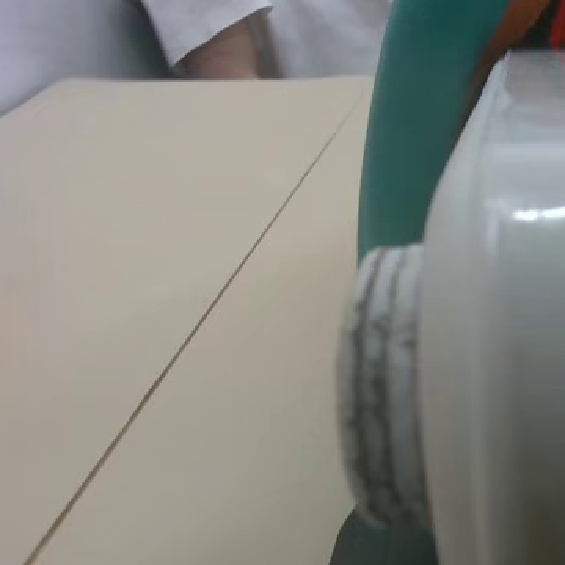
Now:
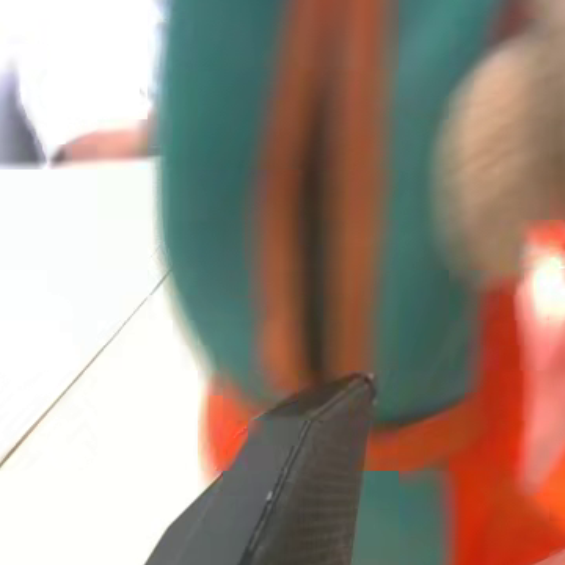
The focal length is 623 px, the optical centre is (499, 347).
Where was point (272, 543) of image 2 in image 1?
on the gripper
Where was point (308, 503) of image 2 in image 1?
on the gripper
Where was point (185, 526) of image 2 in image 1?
on the gripper
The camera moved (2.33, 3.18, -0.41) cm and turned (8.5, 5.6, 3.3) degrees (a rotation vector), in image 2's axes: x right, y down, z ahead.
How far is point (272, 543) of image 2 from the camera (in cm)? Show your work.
Match in image 1: it moves with the camera, so can't triangulate
Estimated depth ~ 6.1 cm
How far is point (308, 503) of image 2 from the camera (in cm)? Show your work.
Match in image 1: it moves with the camera, so can't triangulate
Estimated depth ~ 7.0 cm
